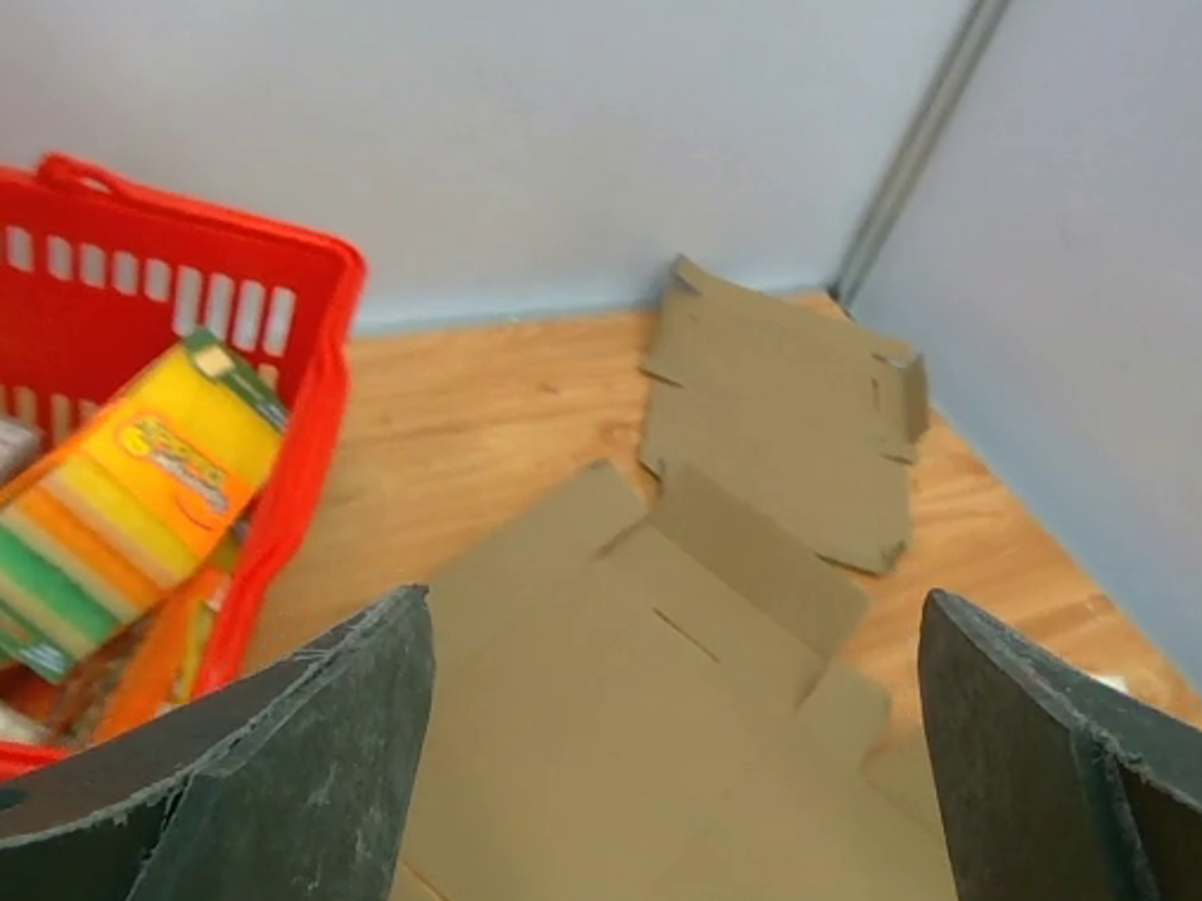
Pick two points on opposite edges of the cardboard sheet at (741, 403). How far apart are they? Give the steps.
Actual size ≈ 25.9 cm
Opposite edges: (644, 366), (903, 464)
Size in the image = sqrt((903 - 644)^2 + (464 - 366)^2) = 277 px
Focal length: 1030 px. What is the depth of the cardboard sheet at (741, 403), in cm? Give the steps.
Distance from the camera = focal length * actual size / size in the image = 1030 * 25.9 / 277 = 96.3 cm
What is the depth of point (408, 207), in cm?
81.7
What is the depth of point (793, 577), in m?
0.798
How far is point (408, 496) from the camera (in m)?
0.744
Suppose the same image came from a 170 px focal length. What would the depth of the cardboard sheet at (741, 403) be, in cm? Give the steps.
Distance from the camera = focal length * actual size / size in the image = 170 * 25.9 / 277 = 15.9 cm
